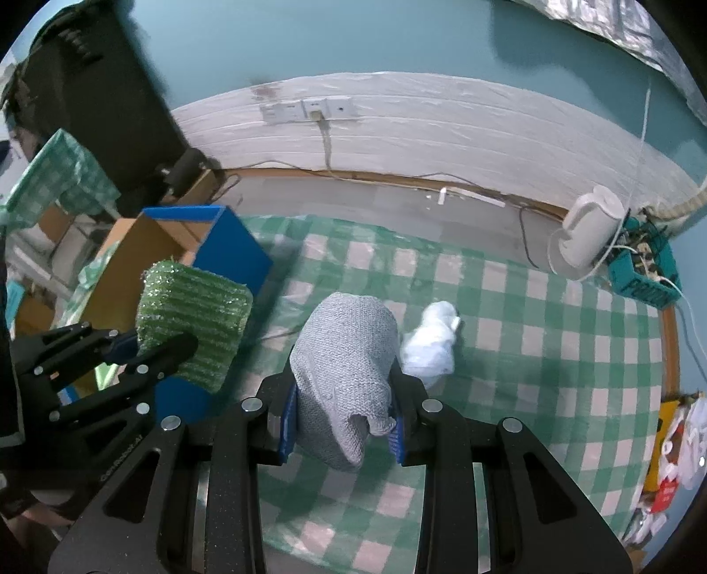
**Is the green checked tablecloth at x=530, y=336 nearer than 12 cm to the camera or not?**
Nope.

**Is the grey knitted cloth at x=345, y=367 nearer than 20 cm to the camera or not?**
Yep.

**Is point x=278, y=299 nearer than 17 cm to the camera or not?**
Nope.

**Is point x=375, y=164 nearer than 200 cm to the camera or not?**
Yep.

